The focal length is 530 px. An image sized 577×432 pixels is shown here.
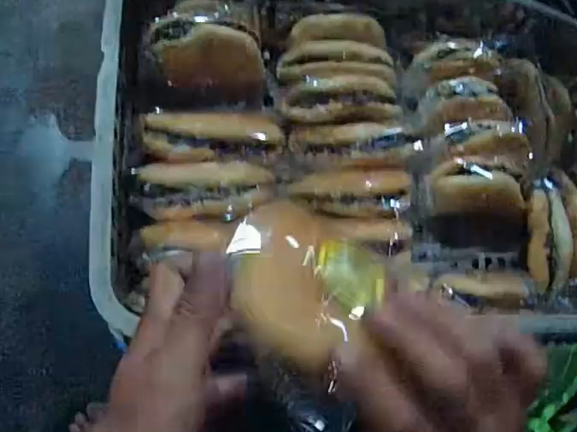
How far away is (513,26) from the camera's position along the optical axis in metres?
0.612

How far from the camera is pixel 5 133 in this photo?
0.779 meters

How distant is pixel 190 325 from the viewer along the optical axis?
223 mm

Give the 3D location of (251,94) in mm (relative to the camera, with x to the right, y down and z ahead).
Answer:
(-38, -136, 576)

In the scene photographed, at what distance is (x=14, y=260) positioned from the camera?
0.707 meters

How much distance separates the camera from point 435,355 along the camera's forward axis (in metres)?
0.219

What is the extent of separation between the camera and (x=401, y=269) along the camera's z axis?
1.638ft

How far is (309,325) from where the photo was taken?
0.243m

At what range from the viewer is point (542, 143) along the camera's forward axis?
590 millimetres

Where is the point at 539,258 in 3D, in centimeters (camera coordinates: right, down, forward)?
(28.2, 3.4, 54.1)

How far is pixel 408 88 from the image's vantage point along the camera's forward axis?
0.589m

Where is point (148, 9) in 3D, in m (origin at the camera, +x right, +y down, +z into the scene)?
(-0.135, -0.221, 0.506)
